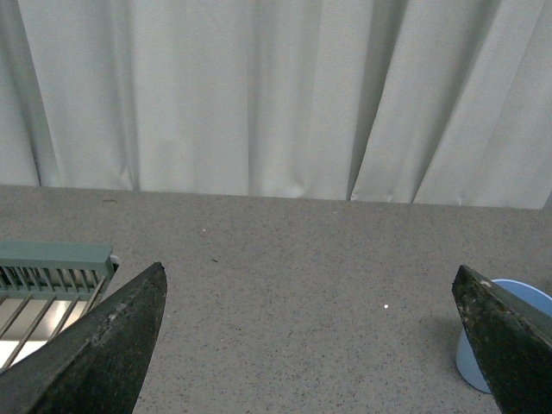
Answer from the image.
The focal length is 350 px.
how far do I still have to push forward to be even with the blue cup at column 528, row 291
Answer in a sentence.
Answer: Ignoring sideways offset, the blue cup at column 528, row 291 is ahead of the fingertips along the gripper's pointing direction by 7.1 in.
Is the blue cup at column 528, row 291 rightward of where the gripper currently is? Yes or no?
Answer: Yes
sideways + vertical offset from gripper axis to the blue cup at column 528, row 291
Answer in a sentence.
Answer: To center the blue cup at column 528, row 291 on the tool axis, the gripper moves 9.7 in right and 6.8 in down.
